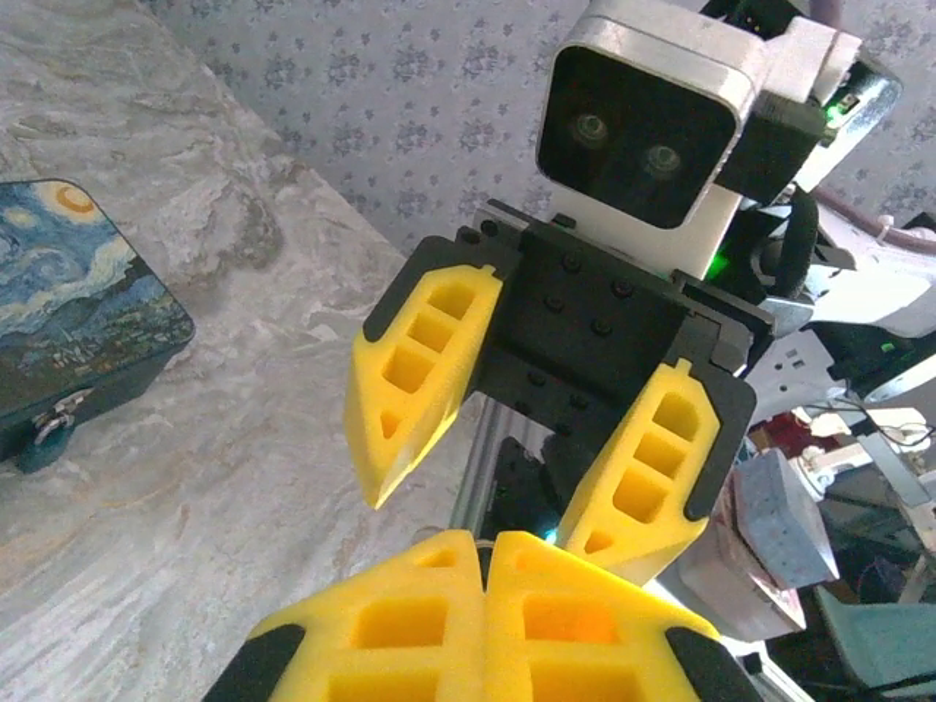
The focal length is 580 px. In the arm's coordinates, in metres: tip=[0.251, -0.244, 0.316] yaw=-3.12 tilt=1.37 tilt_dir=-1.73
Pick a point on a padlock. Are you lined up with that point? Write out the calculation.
Padlock: at (54, 426)
Going straight down, the gripper lands: below the image
Gap right in the image ≈ -0.080 m
Gap up in the image ≈ 0.158 m
Image right, in the arm's axes = (cos(yaw), sin(yaw)) = (cos(-3.12), sin(-3.12)) = (-1.000, -0.022)
Image up, in the arm's axes = (-sin(yaw), cos(yaw)) = (0.022, -1.000)
Move = gap right · image right + gap up · image up = -0.080 · (-1.000, -0.022) + 0.158 · (0.022, -1.000) = (0.083, -0.156) m
New position = tip + move = (0.251, -0.244) + (0.083, -0.156) = (0.334, -0.400) m
Distance to move = √(0.083² + (-0.156)²) = 0.177 m
Lined up (within 0.02 m)? 0.177 ≥ 0.02, so no
